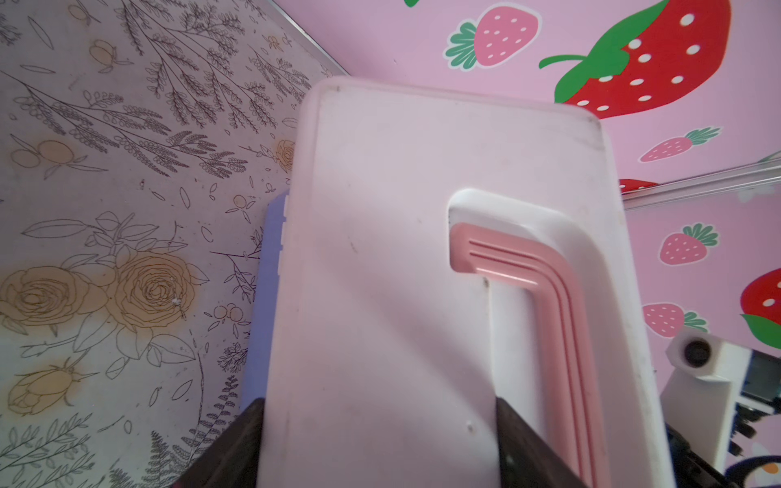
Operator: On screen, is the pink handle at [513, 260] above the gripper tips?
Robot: yes
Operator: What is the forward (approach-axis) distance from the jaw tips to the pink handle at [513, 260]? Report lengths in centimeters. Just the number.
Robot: 3.2
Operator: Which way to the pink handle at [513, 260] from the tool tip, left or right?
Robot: right
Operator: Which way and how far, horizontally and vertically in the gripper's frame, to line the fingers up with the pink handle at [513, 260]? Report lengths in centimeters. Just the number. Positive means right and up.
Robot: (5.3, 3.8)
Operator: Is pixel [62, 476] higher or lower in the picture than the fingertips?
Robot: lower
